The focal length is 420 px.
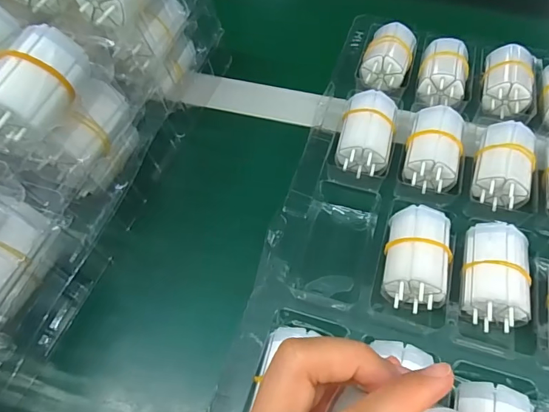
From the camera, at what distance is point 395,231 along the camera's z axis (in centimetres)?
27.4

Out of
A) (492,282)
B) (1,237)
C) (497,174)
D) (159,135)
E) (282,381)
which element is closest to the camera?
(282,381)

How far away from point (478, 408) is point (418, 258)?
3.34 inches

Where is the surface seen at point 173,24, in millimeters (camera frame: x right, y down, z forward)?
(-74, -134, 320)

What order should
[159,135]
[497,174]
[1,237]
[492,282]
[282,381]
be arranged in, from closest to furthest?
[282,381] → [1,237] → [492,282] → [497,174] → [159,135]

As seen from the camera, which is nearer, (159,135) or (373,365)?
(373,365)

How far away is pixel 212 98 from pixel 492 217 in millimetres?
248

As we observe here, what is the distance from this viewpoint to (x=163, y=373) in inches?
10.17

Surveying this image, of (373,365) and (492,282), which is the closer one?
(373,365)

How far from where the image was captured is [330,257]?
29.1cm

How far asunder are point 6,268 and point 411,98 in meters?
0.31

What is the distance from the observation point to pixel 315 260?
290mm

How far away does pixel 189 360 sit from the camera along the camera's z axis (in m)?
0.26

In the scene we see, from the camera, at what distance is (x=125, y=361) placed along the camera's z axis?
10.52 inches

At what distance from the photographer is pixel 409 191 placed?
12.28 inches

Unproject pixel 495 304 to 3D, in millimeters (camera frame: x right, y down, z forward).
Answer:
(131, 58, 241)

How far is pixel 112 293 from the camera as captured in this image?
11.86 inches

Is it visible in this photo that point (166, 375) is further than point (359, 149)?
No

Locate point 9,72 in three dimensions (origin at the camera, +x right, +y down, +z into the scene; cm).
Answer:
(-13.6, -6.9, 22.8)

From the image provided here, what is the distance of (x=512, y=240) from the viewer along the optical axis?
0.844 ft

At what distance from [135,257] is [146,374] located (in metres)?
0.09

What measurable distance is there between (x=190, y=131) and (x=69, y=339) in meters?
0.18

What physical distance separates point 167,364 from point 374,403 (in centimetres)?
15.9
